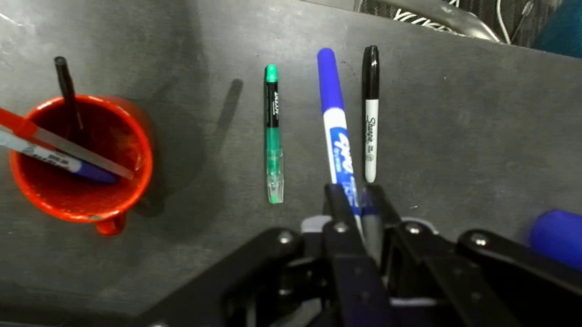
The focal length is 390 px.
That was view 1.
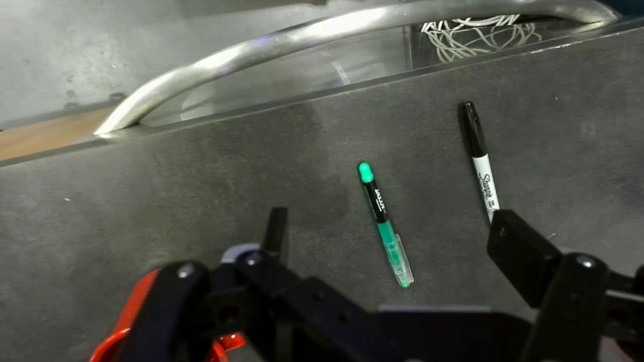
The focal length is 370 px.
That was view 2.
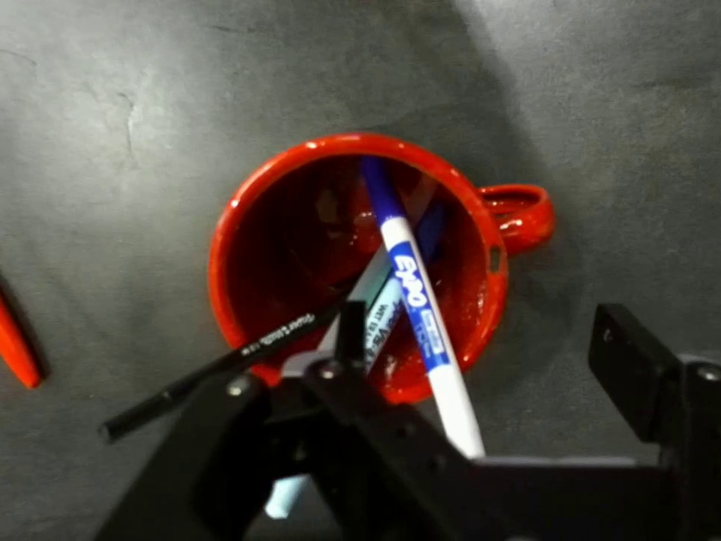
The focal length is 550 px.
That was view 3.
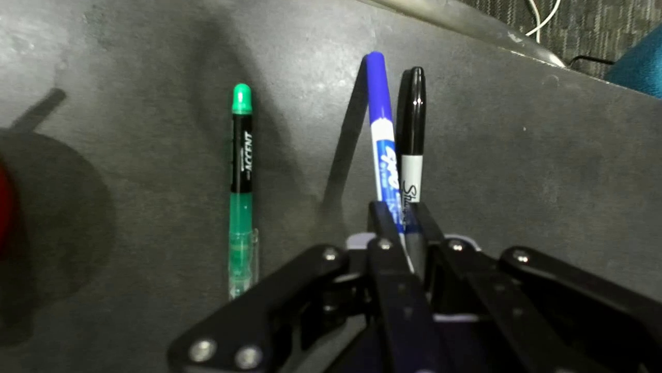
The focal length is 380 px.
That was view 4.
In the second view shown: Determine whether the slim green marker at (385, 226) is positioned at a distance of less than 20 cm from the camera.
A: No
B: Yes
A
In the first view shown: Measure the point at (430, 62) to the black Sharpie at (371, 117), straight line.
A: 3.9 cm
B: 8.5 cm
B
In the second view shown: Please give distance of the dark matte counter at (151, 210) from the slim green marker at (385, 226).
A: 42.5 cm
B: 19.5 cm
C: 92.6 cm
B
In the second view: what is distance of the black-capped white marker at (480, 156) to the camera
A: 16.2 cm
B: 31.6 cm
B
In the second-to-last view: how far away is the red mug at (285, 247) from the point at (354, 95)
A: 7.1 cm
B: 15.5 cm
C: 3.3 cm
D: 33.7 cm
A
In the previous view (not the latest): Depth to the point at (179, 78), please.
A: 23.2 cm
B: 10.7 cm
A
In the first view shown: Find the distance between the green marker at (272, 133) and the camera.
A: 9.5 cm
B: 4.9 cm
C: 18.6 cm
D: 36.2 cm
D
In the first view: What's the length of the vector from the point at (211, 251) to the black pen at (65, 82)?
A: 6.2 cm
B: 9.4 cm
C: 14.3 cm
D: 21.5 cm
D
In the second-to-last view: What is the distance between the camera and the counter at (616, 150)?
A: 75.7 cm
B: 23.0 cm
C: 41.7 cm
B
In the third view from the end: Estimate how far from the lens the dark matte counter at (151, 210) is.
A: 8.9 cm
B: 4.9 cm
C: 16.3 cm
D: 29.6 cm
D
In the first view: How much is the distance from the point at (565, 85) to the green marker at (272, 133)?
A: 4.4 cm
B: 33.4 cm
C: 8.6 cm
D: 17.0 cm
B
